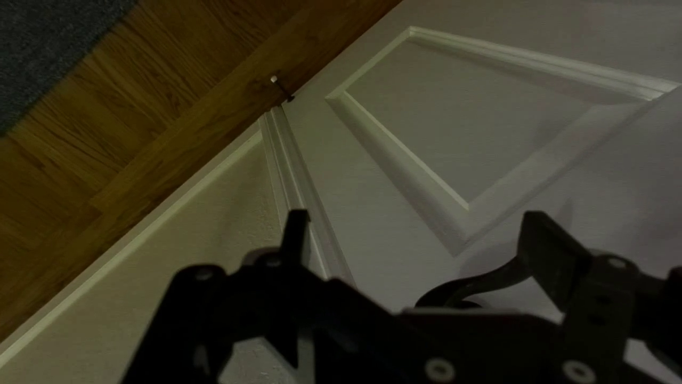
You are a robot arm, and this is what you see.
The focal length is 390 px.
1. From the camera, how far is pixel [309, 57]?
Roughly 108.7 centimeters.
2. From this vantage point, how far off is the handle seen at [479, 283]?
Looks like 28.8 centimeters.
3. Which object lies further away from the lens, pixel [355, 252] or pixel [275, 40]?
pixel [275, 40]
4. What's the difference between how far pixel [177, 129] is and how far pixel [454, 197] is from the camera?
64.3 centimeters.
